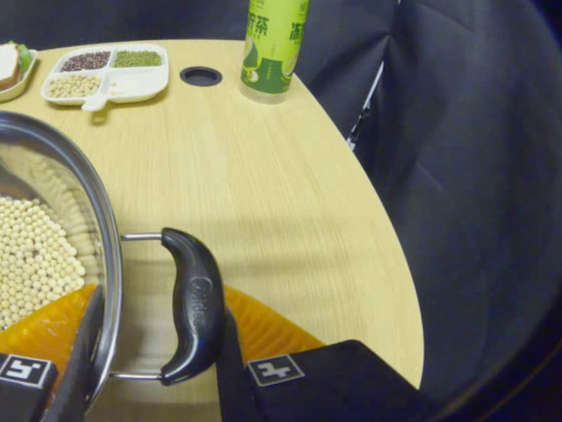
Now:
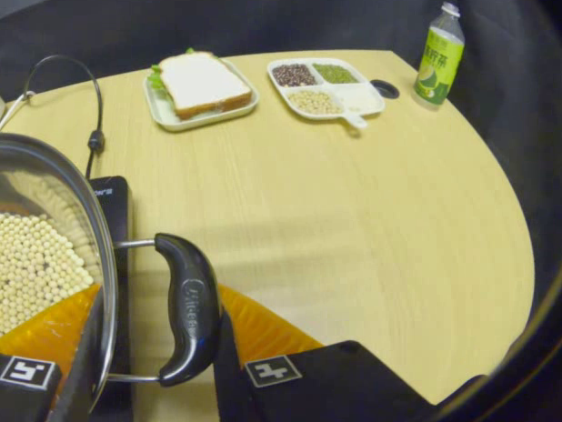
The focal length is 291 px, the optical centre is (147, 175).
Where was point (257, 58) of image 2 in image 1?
[79, 48]
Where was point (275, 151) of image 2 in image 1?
hidden
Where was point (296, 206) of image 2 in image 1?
out of view
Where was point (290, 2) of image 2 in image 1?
out of view
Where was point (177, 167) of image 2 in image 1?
out of view
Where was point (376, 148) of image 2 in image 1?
[115, 136]
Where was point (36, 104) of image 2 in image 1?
out of view
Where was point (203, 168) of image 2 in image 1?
out of view
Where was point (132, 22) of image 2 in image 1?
out of view
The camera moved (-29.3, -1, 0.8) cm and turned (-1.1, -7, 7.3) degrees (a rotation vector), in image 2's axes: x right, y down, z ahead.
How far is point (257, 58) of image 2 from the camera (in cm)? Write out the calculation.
Match in image 1: (79, 48)
Lens distortion: too large to triangulate
Depth by eye ≈ 45.9 cm
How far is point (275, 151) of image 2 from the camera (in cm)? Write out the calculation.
Match in image 1: hidden, so can't triangulate
Depth by eye ≈ 32.5 cm
